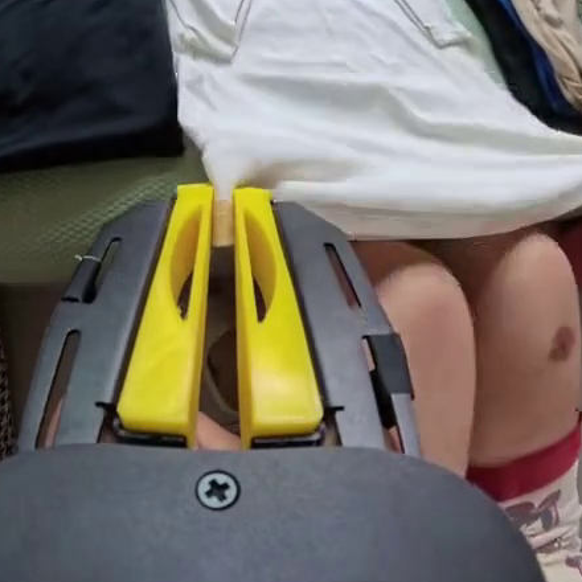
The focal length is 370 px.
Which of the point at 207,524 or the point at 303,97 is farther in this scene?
the point at 303,97

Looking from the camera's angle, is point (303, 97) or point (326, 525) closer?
point (326, 525)

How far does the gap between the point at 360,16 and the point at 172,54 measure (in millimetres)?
291

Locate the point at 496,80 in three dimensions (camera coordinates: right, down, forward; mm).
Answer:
(344, -309, 485)

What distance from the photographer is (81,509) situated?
48 millimetres

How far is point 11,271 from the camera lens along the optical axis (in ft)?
1.02

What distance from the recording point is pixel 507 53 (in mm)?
470

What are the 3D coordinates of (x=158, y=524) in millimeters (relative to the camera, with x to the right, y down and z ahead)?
(-18, 37, 50)

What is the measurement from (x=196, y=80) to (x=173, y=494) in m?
0.39

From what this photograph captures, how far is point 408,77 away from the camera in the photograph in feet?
1.38

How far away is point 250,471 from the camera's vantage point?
0.188ft

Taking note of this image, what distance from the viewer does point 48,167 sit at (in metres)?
0.29

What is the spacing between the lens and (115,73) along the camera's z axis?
0.961 feet

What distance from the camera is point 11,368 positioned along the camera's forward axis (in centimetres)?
64.3

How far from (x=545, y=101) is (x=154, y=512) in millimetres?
648

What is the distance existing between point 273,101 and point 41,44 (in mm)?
256

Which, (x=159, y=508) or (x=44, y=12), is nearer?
(x=159, y=508)

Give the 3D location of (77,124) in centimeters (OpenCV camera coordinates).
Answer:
(-19.5, -14.7, 27.8)

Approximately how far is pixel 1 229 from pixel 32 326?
48.5cm

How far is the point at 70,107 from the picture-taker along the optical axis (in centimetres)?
27.6

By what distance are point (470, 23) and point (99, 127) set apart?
24.71 inches
